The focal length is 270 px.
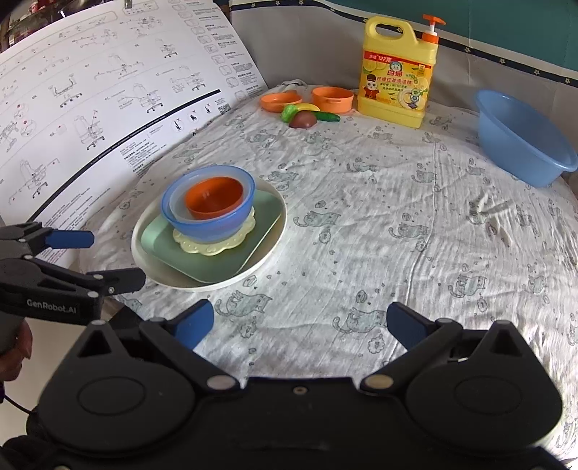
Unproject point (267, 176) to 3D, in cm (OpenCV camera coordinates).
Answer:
(-4.6, -9.0, 37.9)

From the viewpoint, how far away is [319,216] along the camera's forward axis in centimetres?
32.4

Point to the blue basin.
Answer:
(524, 137)

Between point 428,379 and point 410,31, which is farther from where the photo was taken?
point 410,31

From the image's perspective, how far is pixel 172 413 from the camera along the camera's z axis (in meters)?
0.042

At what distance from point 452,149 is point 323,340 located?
1.430 ft

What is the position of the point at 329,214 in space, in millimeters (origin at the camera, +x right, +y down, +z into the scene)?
(37, -30, 324)

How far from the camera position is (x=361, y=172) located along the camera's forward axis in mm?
380

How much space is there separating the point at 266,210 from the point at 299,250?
6.5 centimetres

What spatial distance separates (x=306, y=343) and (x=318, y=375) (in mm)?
31

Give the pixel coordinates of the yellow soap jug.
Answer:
(397, 72)

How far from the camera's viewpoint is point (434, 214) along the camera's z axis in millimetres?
329

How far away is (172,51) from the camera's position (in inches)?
19.52

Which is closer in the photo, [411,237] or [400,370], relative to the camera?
[400,370]

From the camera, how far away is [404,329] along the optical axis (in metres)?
0.107

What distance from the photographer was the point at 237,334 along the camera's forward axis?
21.8cm

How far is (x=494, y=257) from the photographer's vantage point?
0.274 m

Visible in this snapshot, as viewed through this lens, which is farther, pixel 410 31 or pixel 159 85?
pixel 159 85

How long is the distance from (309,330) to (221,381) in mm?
176
